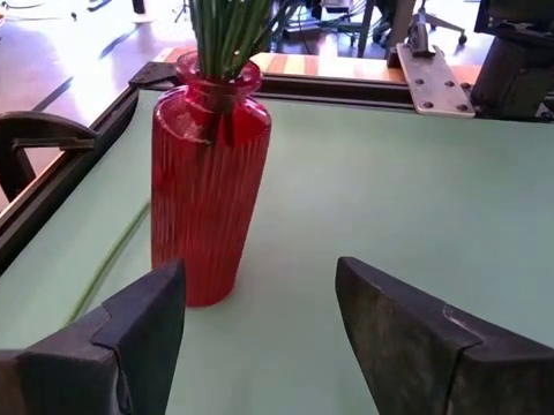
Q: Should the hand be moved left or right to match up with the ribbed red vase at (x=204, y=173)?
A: Left.
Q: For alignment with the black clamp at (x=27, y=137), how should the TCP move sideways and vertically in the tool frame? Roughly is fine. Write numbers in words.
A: Left: eighteen centimetres, up: one centimetre.
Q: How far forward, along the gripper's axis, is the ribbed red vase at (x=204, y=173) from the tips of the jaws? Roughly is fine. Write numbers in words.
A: Six centimetres.
